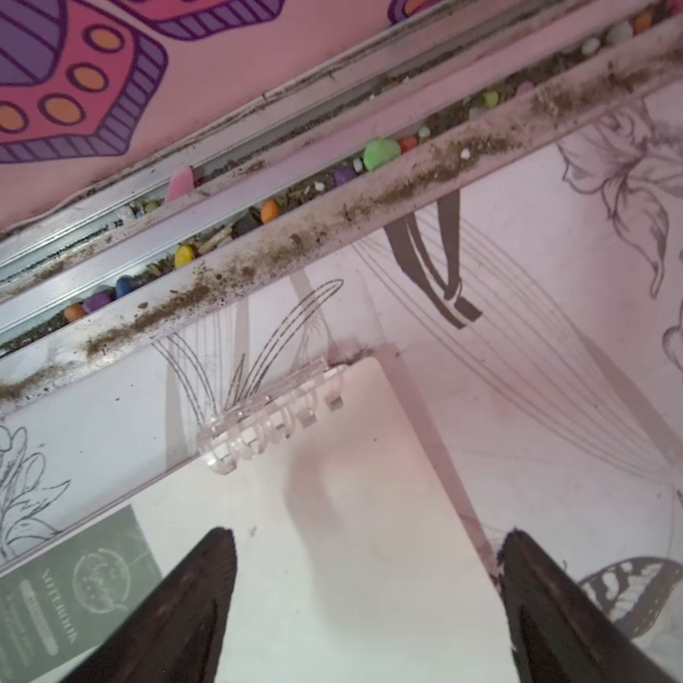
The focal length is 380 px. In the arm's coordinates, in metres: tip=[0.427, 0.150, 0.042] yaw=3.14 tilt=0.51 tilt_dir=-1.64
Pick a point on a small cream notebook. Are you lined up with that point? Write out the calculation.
Small cream notebook: pixel (363, 593)
Where the gripper would land: (368, 512)
Error right in the picture ≈ -0.002 m
Error up in the picture ≈ -0.025 m
Picture right, in the arm's axes = (cos(yaw), sin(yaw)) = (cos(3.14), sin(3.14)) = (-1.000, 0.002)
Picture up, in the arm's axes = (-sin(yaw), cos(yaw)) = (-0.002, -1.000)
Move = error right * picture right + error up * picture up = -0.002 * (-1.000, 0.002) + (-0.025) * (-0.002, -1.000) = (0.002, 0.025) m
Goal = tip + move = (0.427, 0.150) + (0.002, 0.025) = (0.429, 0.175) m
Length of the move = sqrt(0.002^2 + 0.025^2) = 0.025 m
Lined up (within 0.02 m)? 0.025 >= 0.02, so no
